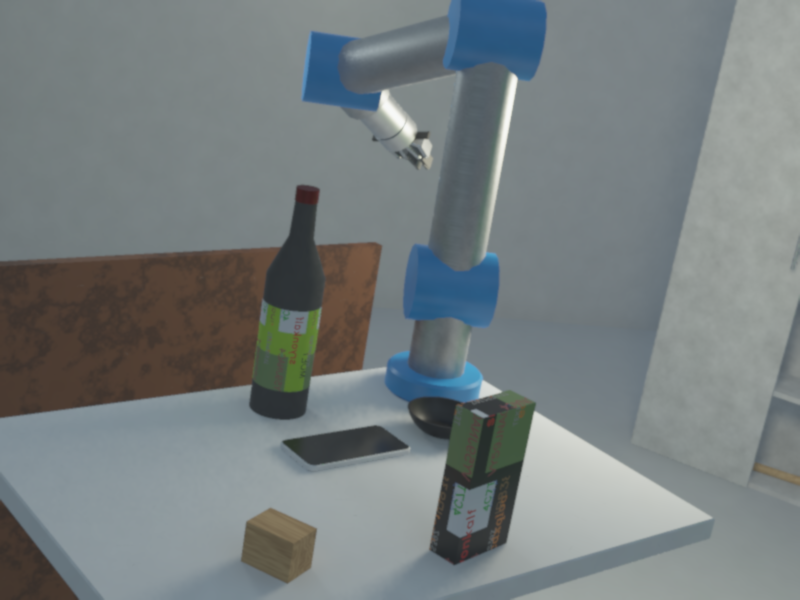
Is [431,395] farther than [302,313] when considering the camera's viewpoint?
Yes

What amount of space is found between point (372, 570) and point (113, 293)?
2.215 feet

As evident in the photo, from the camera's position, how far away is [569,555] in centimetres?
135.2

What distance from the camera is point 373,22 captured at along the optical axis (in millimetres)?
3923

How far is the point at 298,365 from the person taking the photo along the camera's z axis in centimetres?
155.1

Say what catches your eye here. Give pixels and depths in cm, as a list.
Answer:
- bottle (290, 318): 152.5 cm
- box (481, 475): 126.9 cm

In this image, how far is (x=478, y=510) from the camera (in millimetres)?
1288

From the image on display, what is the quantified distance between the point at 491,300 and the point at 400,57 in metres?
0.362

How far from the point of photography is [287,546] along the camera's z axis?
1.196 meters

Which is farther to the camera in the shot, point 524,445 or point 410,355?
point 410,355

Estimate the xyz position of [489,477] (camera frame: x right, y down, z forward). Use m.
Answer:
(0.095, 0.188, 1.282)

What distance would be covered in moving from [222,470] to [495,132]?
0.572 m

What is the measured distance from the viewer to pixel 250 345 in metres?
1.913

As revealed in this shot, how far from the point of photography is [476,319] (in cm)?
167.4

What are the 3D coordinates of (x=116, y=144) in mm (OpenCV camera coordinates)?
(-910, -499, 3889)

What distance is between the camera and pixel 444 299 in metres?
1.648

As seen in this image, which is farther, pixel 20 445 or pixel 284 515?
pixel 20 445

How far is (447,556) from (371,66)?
29.82 inches
